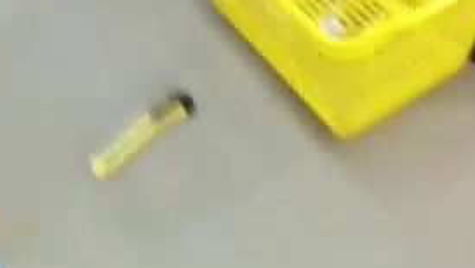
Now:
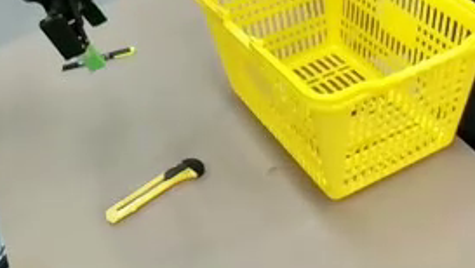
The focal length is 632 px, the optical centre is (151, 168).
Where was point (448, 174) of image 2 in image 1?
[460, 105]
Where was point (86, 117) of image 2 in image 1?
[53, 49]
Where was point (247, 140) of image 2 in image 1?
[239, 67]
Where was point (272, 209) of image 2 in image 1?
[275, 151]
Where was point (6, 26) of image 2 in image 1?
out of view
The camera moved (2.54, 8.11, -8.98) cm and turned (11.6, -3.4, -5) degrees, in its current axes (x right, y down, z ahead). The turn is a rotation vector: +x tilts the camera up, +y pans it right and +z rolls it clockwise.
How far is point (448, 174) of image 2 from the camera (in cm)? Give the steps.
Same point in image 1: (460, 105)
Lens distortion: too large to triangulate
Depth by eye ~ 72.2 cm
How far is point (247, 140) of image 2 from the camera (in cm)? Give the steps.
Same point in image 1: (239, 67)
Lens distortion: small
Without the rotation = (239, 67) rotated by (-11.6, 3.4, 5) degrees = (279, 205)
Shift in y = 205 - 140 = 65 px
Pixels from centre = 205 - 168 = 37 px
Depth = (focal length * move down - pixels from centre * move ahead) / shift = (632 * 8.11 - 37 * (-8.98)) / 65 = (5125.52 - (-332.26)) / 65 = 5457.78 / 65 = 84.0 cm
